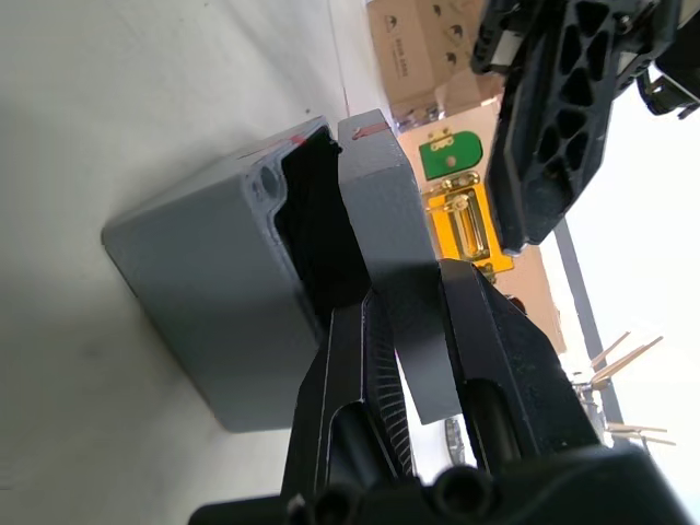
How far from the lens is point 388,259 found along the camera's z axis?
93 mm

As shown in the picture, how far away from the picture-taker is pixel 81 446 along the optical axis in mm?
83

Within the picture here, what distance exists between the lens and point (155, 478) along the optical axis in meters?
0.097

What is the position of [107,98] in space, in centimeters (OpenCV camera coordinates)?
(-5.9, -3.9, 10.4)

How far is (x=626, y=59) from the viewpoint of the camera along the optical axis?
14.3 centimetres

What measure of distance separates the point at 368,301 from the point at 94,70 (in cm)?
8.5

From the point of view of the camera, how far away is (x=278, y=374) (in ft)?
0.356

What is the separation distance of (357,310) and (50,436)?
6.2cm

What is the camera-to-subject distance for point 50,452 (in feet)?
0.257

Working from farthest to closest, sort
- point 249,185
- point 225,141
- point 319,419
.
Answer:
1. point 225,141
2. point 249,185
3. point 319,419

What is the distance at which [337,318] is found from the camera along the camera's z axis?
86mm

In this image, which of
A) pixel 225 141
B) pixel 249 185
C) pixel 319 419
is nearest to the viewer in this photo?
pixel 319 419

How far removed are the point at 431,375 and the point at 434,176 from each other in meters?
0.508

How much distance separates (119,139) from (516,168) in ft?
0.344

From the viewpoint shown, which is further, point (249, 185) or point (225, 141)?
point (225, 141)

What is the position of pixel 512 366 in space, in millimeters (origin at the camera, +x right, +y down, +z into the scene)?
(23, 16, 62)

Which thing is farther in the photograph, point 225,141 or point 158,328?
point 225,141

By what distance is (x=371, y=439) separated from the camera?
0.215 ft

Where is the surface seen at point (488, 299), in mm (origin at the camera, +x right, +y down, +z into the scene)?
(25, 7, 78)

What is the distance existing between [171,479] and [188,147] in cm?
9.4

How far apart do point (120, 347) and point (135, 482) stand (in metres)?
0.029

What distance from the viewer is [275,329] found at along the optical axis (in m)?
0.103

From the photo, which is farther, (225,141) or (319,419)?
(225,141)
